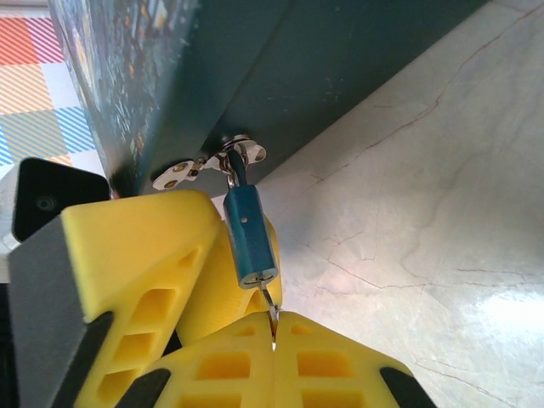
Query: For this image, determine the depth of point 133,365. Tell me briefly.
Result: Depth: 3.3in.
Query: Distance, point 482,289 to point 250,325? Answer in a sentence.
Result: It's about 2.8in.
Query: farther from camera: point 250,325 than point 55,63? Write 1 for yes and 0 for no.
Result: 0
Query: What's the distance from my viewpoint to point 196,319? Tell me briefly.
Result: Maybe 4.5in.
Query: Give me the range from the camera to point 482,289. Answer in a sentence.
Result: The depth is 3.9in.
Query: Does the camera see point 303,276 at a greater distance than point 433,313? Write 1 for yes and 0 for no.
Result: 1
Query: How far does point 196,319 sit from point 133,365? Answer in a sentence.
Result: I'd say 1.3in.
Query: Taking depth into account, what's the distance between point 433,313 and point 303,276? Tell me briefly.
Result: 3.0in or so.
